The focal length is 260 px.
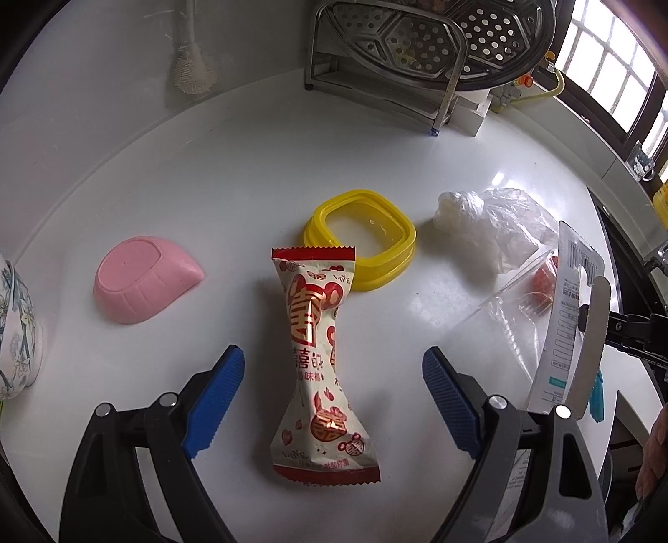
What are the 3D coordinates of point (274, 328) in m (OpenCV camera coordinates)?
(-0.033, 0.027, 0.140)

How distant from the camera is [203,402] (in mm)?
72

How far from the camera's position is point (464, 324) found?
0.153 m

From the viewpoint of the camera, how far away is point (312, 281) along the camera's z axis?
0.391 ft

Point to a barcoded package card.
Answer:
(570, 301)

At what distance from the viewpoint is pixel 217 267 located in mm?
155

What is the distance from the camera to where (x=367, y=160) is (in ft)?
0.751

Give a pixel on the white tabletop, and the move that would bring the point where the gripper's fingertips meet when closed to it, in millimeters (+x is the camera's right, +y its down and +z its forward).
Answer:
(251, 167), offset (-75, -137, 78)

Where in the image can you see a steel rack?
[397,50]

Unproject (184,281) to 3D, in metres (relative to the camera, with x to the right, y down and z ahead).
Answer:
(-0.092, 0.001, 0.139)

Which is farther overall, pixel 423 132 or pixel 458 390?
pixel 423 132

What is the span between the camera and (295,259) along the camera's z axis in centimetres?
13.8

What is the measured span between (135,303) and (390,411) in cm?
16.2

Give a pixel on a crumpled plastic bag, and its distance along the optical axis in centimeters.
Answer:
(484, 226), 16.5 centimeters

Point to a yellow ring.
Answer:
[361, 242]

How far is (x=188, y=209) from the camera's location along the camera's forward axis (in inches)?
7.00

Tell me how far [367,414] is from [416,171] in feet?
0.726

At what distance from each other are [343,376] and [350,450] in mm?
46

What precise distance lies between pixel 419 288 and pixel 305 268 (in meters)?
0.080

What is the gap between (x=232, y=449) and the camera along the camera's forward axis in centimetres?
10.4

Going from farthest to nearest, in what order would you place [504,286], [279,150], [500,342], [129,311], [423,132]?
[423,132], [279,150], [504,286], [500,342], [129,311]

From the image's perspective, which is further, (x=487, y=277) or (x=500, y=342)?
(x=487, y=277)

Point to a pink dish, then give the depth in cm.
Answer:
(144, 284), 12.2 cm
